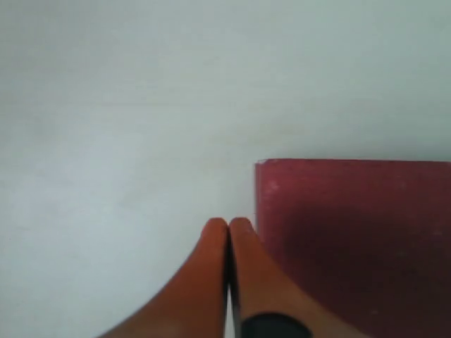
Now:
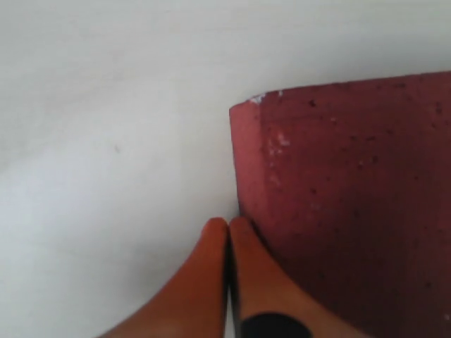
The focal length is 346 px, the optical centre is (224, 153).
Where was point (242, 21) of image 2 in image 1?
[363, 103]
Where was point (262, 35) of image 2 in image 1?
[376, 113]
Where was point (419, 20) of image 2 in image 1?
out of view
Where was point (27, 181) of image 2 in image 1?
[222, 182]
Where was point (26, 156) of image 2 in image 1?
[224, 168]
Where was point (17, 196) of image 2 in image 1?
[216, 190]
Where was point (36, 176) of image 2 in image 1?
[228, 180]
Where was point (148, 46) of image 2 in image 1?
[303, 112]
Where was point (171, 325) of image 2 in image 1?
on the gripper
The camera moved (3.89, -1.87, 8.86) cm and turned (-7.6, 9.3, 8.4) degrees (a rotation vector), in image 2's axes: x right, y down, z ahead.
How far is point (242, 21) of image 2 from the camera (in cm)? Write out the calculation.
Match in image 1: (363, 103)
Lens distortion: small
Without the rotation = (363, 103) rotated by (7.6, -9.3, -8.4) degrees = (293, 43)
Parallax in x = 293 - 242 = 51 px
Pixels from centre = 293 - 224 = 69 px
Depth = (focal length * move right - pixels from centre * move ahead) / parallax = (346 * 3.89 - 69 * 8.86) / 51 = (1345.94 - 611.34) / 51 = 734.6 / 51 = 14.4 cm
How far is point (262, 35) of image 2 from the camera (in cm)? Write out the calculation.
Match in image 1: (376, 113)
Lens distortion: small
Without the rotation = (376, 113) rotated by (7.6, -9.3, -8.4) degrees = (306, 52)
Parallax in x = 306 - 262 = 44 px
Pixels from centre = 306 - 224 = 82 px
Depth = (focal length * move right - pixels from centre * move ahead) / parallax = (346 * 3.89 - 82 * 8.86) / 44 = (1345.94 - 726.52) / 44 = 619.42 / 44 = 14.1 cm
